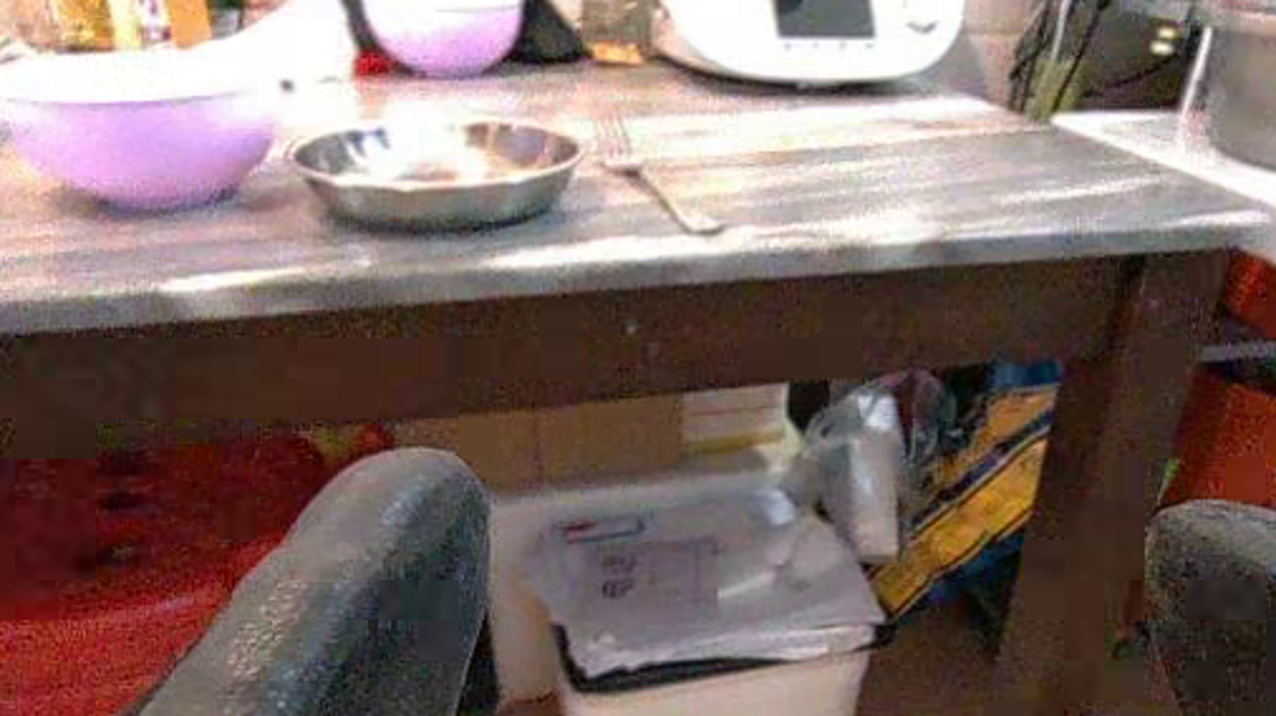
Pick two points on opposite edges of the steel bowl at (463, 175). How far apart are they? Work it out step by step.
Actual span ≈ 13.6 cm
Endpoints: (303, 175), (571, 175)
Apparent span = 571 - 303 = 268 px
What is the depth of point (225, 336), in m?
0.50
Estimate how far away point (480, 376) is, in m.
0.56
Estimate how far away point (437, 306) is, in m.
0.53
